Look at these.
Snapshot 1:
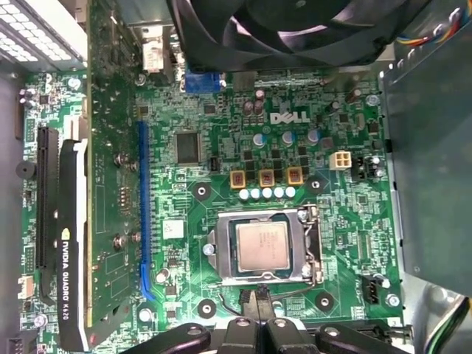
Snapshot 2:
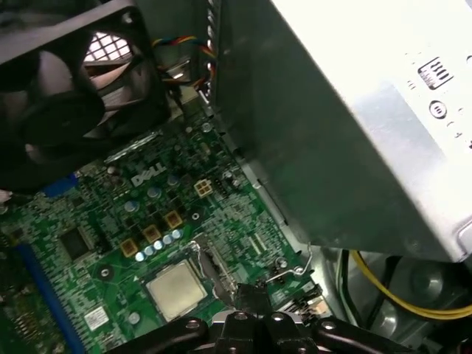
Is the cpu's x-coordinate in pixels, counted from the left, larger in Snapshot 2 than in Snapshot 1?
no

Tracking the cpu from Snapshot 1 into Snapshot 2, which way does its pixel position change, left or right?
left

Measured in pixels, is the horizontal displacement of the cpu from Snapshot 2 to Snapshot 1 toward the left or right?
right

